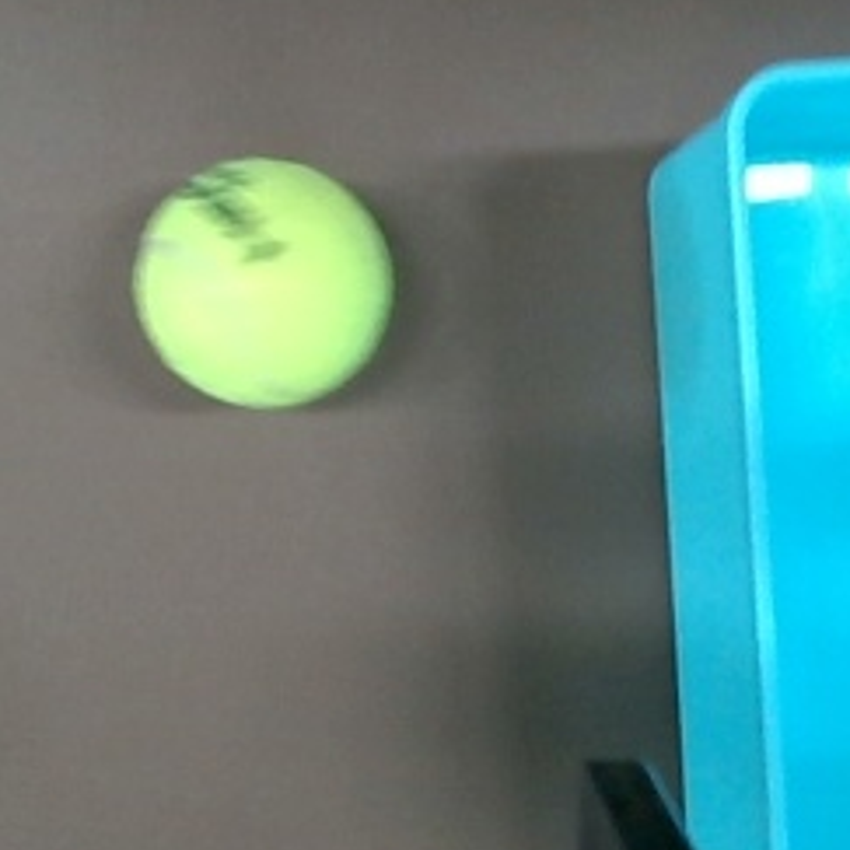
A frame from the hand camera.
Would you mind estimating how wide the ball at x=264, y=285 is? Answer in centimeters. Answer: It's about 7.0 centimeters across.
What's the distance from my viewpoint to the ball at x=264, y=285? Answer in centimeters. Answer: Depth: 34.4 centimeters.
